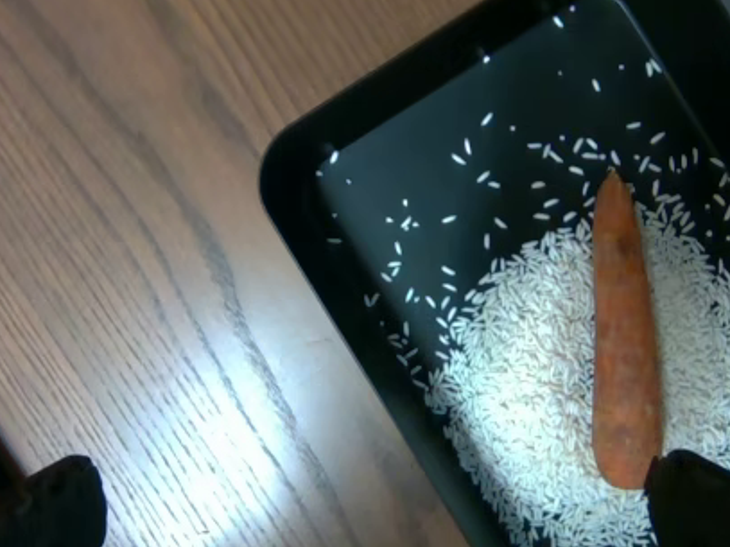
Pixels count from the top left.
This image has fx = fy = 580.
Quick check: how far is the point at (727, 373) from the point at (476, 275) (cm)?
The 3D distance between the point at (727, 373) and the point at (476, 275) comes to 11.7 centimetres.
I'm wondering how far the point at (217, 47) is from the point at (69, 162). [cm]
The actual distance between the point at (69, 162) and the point at (217, 47) is close to 9.1 centimetres.
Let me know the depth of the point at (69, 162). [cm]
The picture puts the point at (69, 162) at a depth of 28.0 centimetres.
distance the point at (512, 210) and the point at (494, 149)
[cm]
Measured point to point, the point at (512, 210) and the point at (494, 149) are 2.8 centimetres apart.
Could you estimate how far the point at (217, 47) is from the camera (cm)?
The point at (217, 47) appears at a camera distance of 27.0 centimetres.
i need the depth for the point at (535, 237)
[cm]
The distance from the camera to the point at (535, 237) is 25.6 centimetres.
